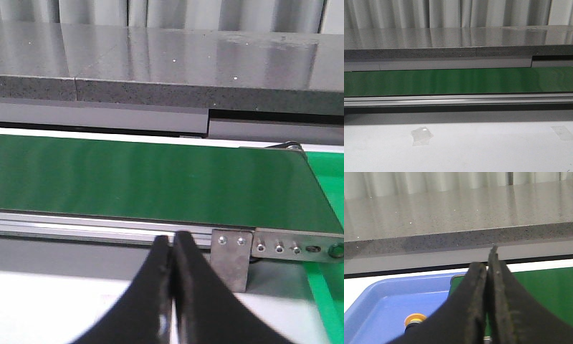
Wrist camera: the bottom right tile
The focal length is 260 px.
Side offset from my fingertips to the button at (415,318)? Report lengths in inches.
4.4 inches to the left to line up with the button at (415,318).
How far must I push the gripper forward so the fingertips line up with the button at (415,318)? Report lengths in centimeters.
Looks like 23.5 centimeters.
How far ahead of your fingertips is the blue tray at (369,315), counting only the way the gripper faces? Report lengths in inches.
The blue tray at (369,315) is 11.5 inches ahead.
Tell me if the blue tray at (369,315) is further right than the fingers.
No.
